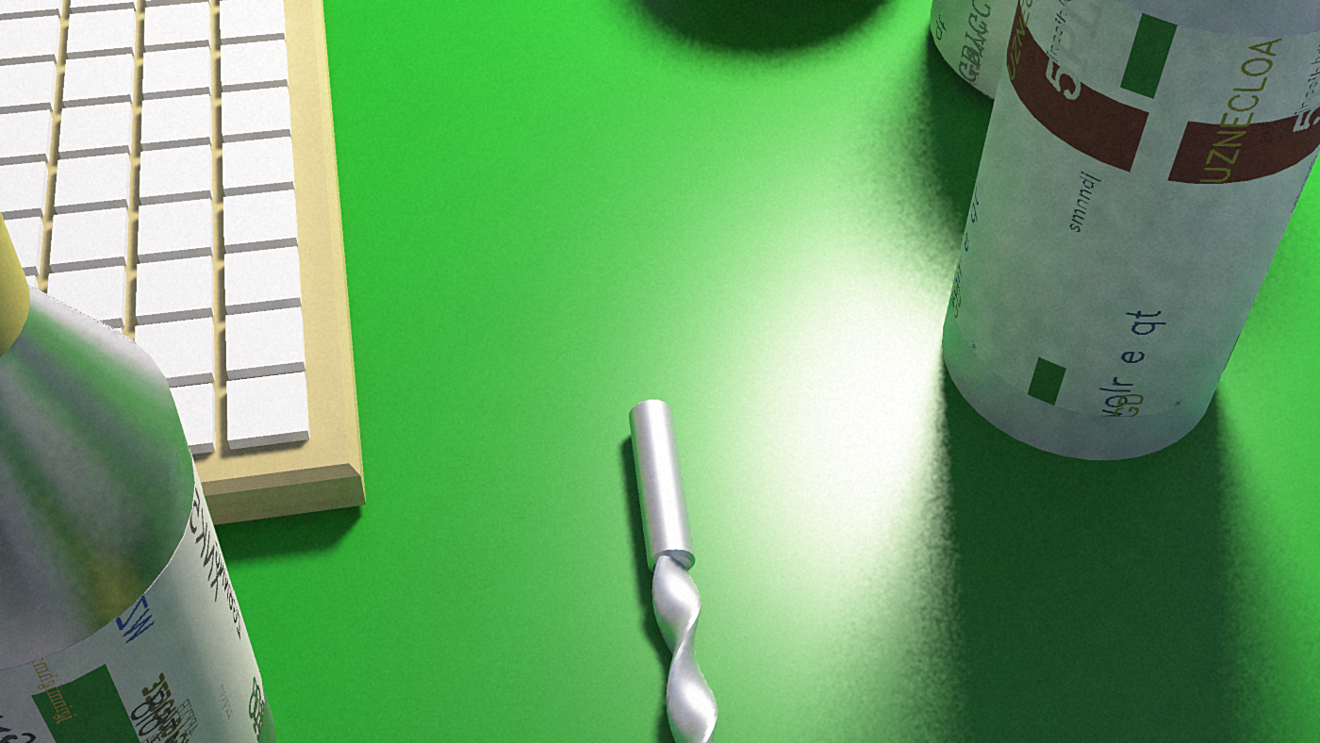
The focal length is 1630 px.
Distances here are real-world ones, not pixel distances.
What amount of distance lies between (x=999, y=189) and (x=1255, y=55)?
6.4 cm

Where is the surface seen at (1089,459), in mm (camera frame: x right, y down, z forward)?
(93, 19, 354)

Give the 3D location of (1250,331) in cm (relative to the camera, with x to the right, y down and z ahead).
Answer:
(13.8, -0.9, 38.0)

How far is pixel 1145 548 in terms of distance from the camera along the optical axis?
0.339 m

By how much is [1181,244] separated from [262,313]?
0.190 m

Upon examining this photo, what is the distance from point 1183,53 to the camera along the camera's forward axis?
0.273 m

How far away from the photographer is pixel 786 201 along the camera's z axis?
405 millimetres

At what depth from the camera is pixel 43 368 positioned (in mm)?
213

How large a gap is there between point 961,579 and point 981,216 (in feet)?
0.245

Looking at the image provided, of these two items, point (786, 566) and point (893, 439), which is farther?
point (893, 439)

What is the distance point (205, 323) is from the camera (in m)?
0.351

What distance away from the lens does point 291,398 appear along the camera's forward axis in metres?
0.338

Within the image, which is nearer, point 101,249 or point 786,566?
point 786,566

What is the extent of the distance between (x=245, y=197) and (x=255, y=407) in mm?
64

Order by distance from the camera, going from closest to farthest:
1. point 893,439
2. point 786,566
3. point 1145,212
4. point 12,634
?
1. point 12,634
2. point 1145,212
3. point 786,566
4. point 893,439

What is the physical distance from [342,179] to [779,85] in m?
0.118

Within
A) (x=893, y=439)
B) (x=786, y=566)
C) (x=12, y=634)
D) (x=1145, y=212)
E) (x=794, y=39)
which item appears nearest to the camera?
(x=12, y=634)

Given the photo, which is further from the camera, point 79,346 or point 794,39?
point 794,39

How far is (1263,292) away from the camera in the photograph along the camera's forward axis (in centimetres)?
38.9

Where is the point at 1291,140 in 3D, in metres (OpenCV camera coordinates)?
(0.112, -0.041, 0.289)

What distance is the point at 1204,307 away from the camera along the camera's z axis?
0.320 m

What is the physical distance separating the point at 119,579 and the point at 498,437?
0.136 meters

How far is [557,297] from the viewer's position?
0.382 metres
